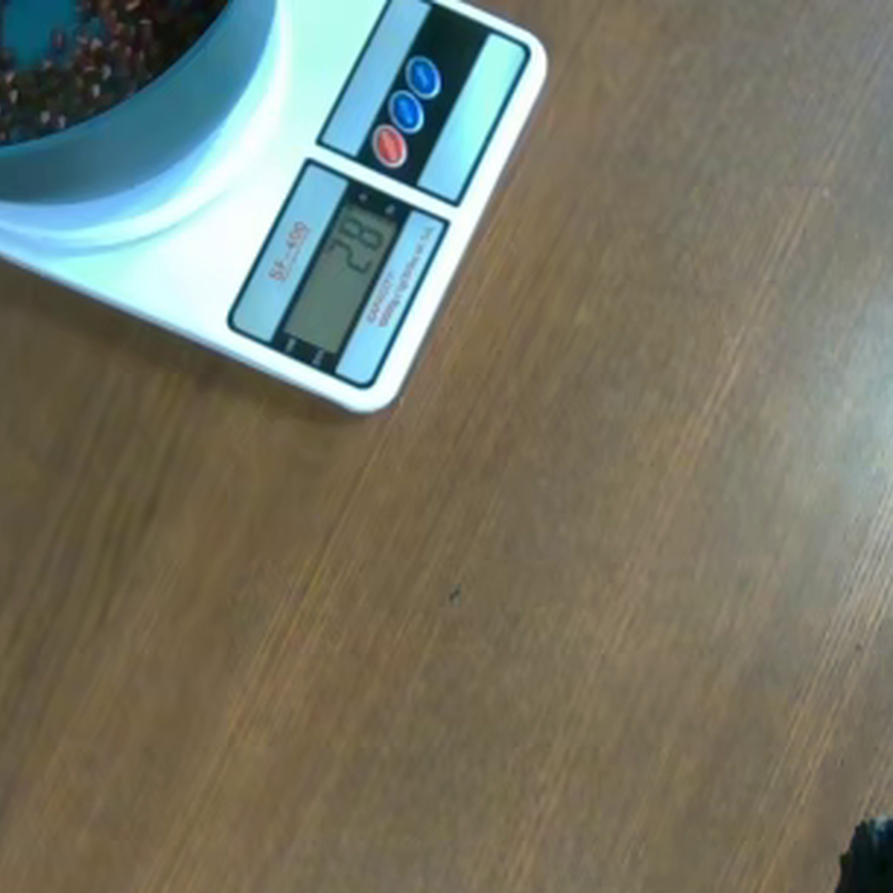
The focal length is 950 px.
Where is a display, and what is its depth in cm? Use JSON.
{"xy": [360, 243], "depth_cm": 33.1}
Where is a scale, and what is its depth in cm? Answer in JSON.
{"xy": [281, 249], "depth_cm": 33.0}
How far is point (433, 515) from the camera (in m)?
0.333
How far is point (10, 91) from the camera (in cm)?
32.4
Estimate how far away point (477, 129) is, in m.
0.337
